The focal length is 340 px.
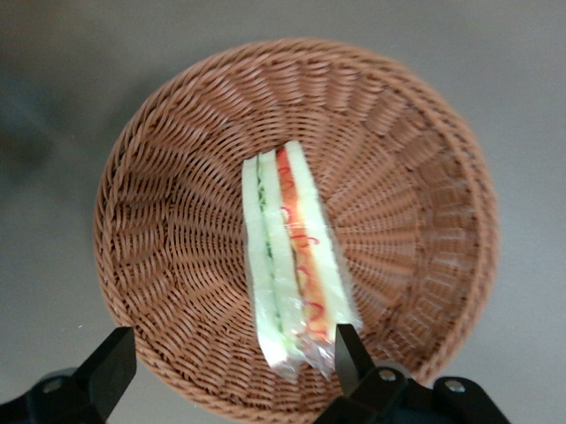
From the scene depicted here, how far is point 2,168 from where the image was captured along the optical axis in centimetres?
29.4

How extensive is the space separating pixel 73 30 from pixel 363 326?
34.4cm

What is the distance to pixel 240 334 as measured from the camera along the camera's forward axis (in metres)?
0.30

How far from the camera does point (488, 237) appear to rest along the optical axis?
240mm

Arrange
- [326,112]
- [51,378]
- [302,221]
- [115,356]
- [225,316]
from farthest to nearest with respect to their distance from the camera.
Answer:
[225,316], [326,112], [302,221], [115,356], [51,378]

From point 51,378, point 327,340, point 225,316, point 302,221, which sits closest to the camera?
point 51,378

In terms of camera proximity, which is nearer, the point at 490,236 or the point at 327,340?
the point at 327,340

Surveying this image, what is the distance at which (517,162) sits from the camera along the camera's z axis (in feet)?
0.96

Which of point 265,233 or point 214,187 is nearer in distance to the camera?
point 265,233

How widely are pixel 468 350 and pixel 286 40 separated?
314 millimetres

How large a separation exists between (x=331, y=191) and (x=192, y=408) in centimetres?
25.2

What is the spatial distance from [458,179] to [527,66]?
0.13 m

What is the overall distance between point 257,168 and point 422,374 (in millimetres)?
200

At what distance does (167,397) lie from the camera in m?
0.33

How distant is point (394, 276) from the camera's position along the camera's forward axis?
0.29 meters

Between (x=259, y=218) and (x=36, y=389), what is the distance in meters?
0.15

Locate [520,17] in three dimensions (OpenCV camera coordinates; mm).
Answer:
(187, -159, 273)

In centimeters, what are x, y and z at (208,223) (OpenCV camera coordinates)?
(-6.4, 0.6, 28.5)

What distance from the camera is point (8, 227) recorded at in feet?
0.99

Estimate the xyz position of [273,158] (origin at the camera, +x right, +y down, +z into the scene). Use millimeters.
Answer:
(-9, -43, 254)

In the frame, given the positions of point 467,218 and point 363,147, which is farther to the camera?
point 363,147

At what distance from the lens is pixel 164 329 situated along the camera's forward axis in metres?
0.28

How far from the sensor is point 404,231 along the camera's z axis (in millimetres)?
286
